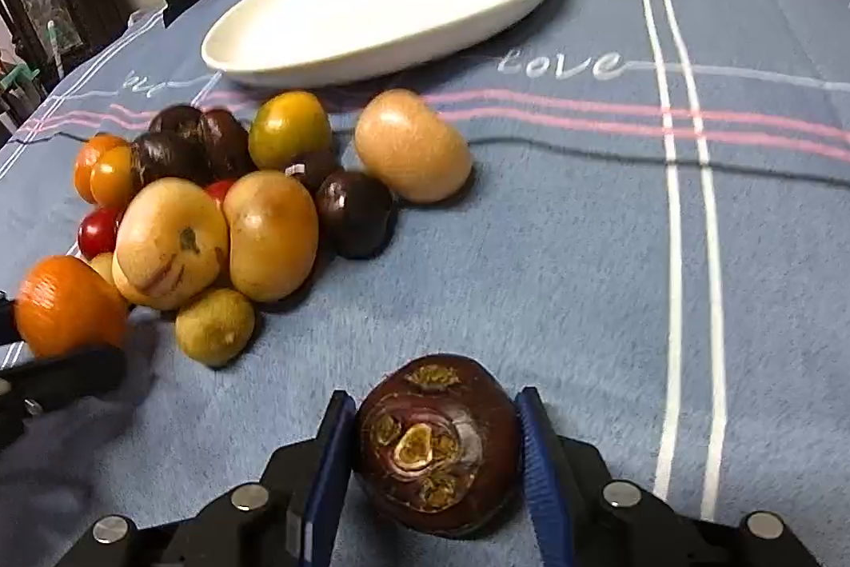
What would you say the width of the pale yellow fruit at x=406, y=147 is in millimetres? 30
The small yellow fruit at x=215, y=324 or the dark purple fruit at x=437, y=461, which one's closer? dark purple fruit
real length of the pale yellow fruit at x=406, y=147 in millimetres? 46
